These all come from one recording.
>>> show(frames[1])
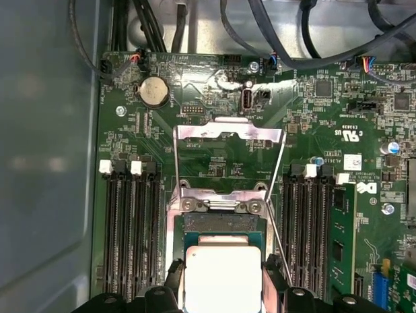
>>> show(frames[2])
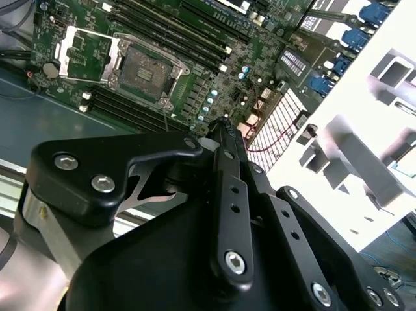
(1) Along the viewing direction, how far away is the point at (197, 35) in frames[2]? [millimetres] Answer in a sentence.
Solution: From where the picture was taken, the point at (197, 35) in frames[2] is about 310 mm away.
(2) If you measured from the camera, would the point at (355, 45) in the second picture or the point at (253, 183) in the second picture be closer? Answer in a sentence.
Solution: Of the point at (355, 45) in the second picture and the point at (253, 183) in the second picture, nearest the camera position is the point at (253, 183) in the second picture.
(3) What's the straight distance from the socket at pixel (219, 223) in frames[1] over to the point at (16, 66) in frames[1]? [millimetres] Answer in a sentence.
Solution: Going straight from the socket at pixel (219, 223) in frames[1] to the point at (16, 66) in frames[1] covers 127 mm.
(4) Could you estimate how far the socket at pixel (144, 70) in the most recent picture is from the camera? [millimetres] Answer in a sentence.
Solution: The socket at pixel (144, 70) in the most recent picture appears at a camera distance of 334 mm.
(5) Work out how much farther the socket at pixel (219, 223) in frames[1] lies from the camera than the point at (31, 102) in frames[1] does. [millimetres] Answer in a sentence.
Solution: The additional distance from the camera to the socket at pixel (219, 223) in frames[1], beyond the point at (31, 102) in frames[1], is 35 mm.
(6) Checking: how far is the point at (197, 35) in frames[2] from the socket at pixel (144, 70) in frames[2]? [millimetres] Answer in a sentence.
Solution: The vector from the point at (197, 35) in frames[2] to the socket at pixel (144, 70) in frames[2] has a length of 82 mm.
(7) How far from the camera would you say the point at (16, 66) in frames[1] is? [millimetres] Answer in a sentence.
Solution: The camera is separated from the point at (16, 66) in frames[1] by 114 mm.
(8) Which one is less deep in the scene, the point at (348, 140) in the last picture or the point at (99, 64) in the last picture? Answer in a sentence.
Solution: Out of the point at (348, 140) in the last picture and the point at (99, 64) in the last picture, closest to the camera is the point at (99, 64) in the last picture.
